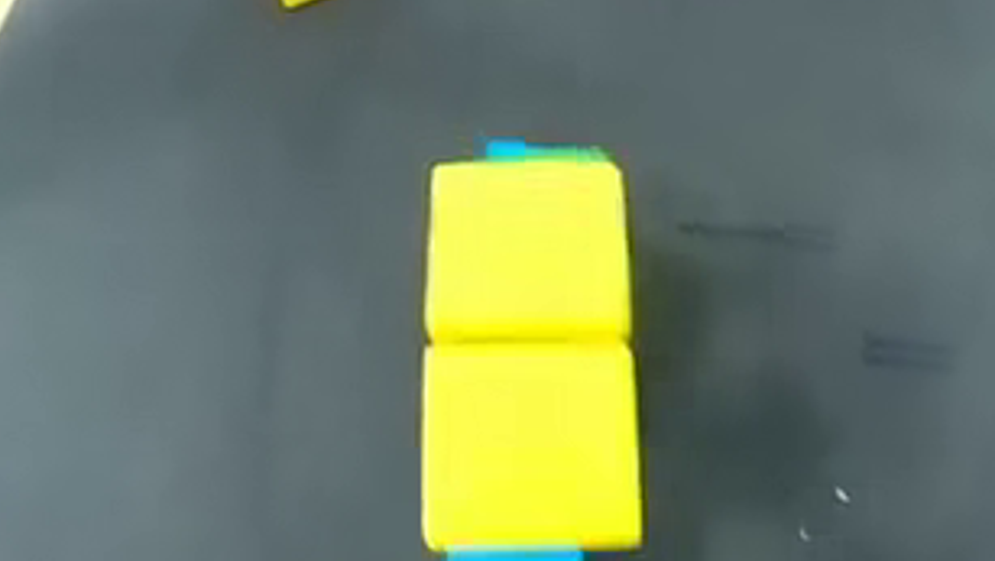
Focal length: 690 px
The yellow cube at (x=529, y=452) measures 3.1 centimeters across.
The camera is separated from the yellow cube at (x=529, y=452) by 9.6 centimeters.
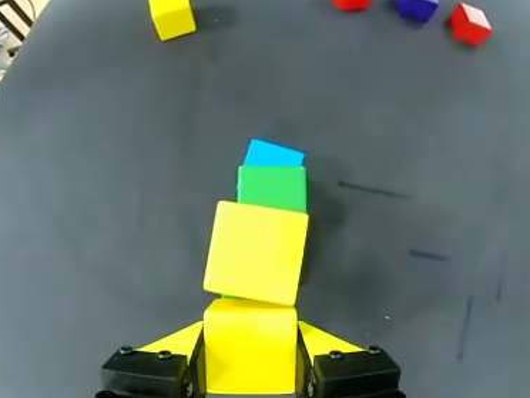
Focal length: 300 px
The camera is separated from the yellow cube at (x=257, y=241) by 9.6 centimeters.
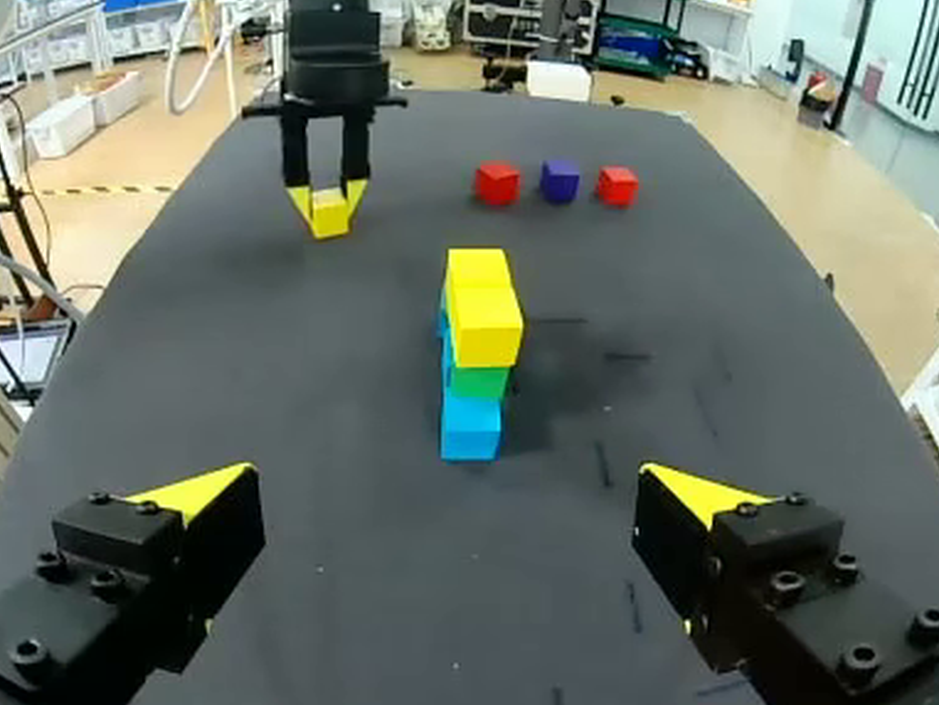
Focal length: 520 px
The camera is separated from the red cube at (x=617, y=183) by 50.9 centimeters.
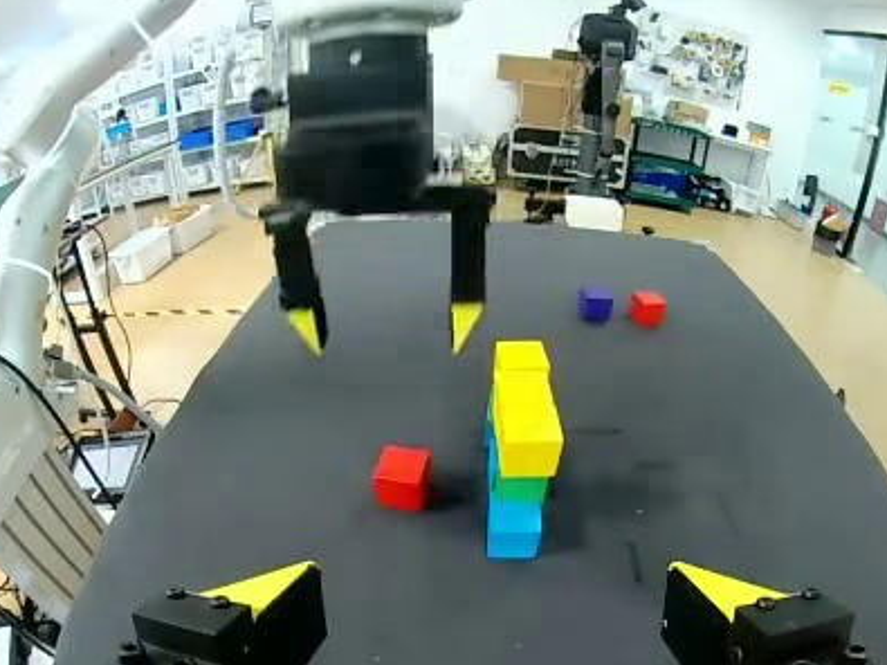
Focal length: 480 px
The camera is separated from the red cube at (x=403, y=466) by 29.9 centimeters.
